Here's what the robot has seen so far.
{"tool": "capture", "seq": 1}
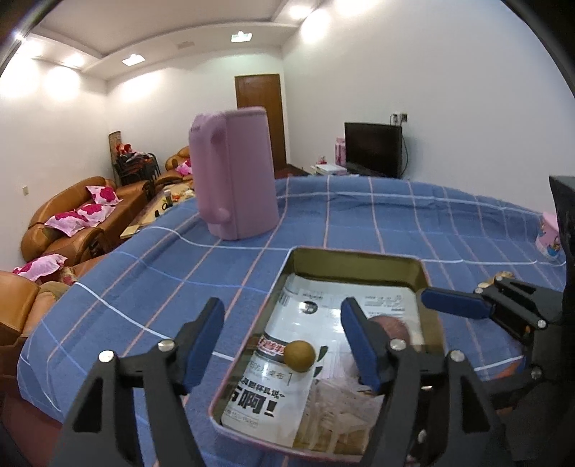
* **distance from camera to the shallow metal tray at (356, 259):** 23.3 cm
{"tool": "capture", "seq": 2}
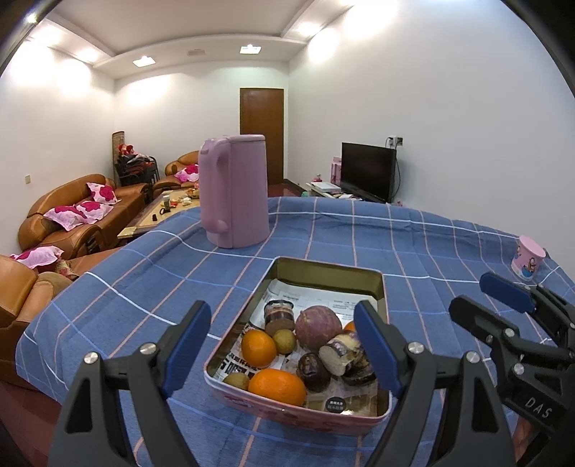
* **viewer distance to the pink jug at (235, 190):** 38.3 cm
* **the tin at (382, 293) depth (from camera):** 24.3 cm
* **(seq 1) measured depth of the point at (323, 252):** 24.2 cm
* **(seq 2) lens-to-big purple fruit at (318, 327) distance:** 19.4 cm
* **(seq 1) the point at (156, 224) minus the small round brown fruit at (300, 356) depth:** 22.7 cm
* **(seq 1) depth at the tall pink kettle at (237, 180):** 32.4 cm
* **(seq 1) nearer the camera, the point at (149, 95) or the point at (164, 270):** The point at (164, 270)
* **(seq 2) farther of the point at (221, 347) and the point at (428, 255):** The point at (428, 255)
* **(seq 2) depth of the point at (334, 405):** 15.6 cm
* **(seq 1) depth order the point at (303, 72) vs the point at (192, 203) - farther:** The point at (303, 72)
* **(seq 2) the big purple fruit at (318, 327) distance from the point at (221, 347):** 9.1 cm
